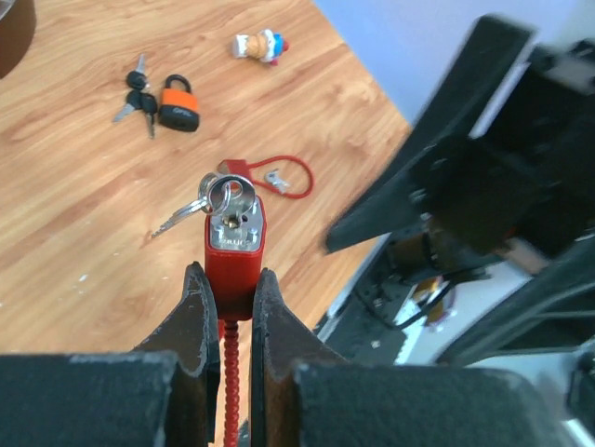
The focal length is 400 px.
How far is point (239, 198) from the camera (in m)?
0.121
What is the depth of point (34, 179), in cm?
37.9
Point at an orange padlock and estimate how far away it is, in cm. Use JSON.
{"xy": [178, 112], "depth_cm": 45.0}
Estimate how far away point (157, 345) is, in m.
0.078
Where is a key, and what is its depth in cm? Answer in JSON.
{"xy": [148, 98], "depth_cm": 45.6}
